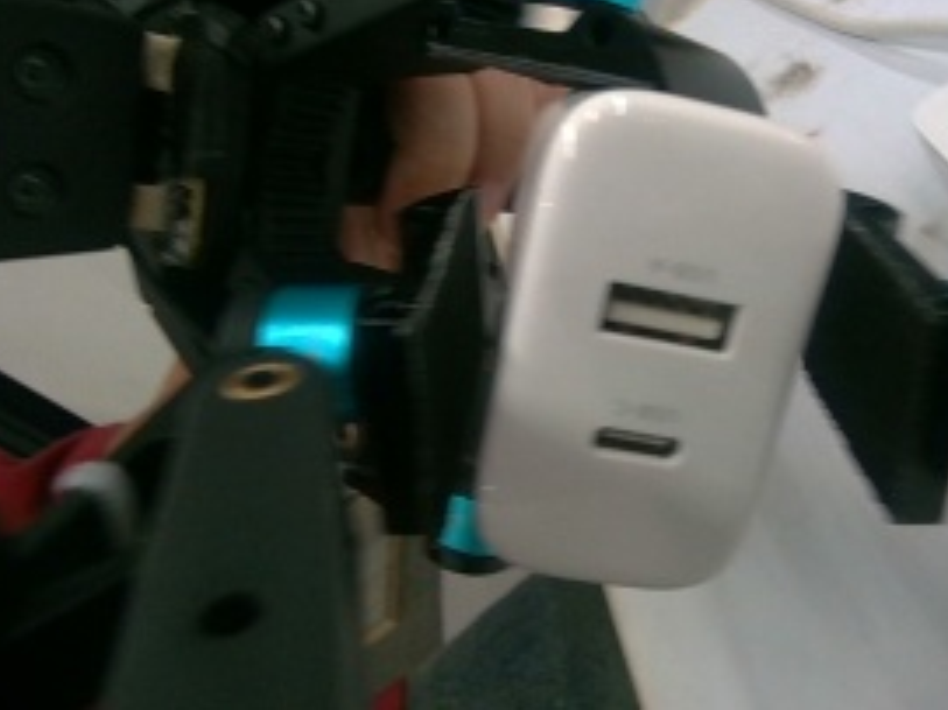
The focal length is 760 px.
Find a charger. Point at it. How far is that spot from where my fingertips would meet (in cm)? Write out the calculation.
Where the fingertips would meet: at (639, 333), depth ≈ 11.2 cm
Charger: at (680, 197), depth ≈ 8.3 cm
Forward = object depth − fingertip depth = 8.3 − 11.2 = -2.9 cm
Right of the fingertips ≈ 0.2 cm
Down from the fingertips ≈ -1.7 cm
Straight-line distance = √(forward² + right² + down²) = √((-2.9)² + 0.2² + (-1.7)²) = 3.4 cm
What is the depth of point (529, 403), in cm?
8.7
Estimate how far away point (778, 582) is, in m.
0.190
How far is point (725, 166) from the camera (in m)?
0.083
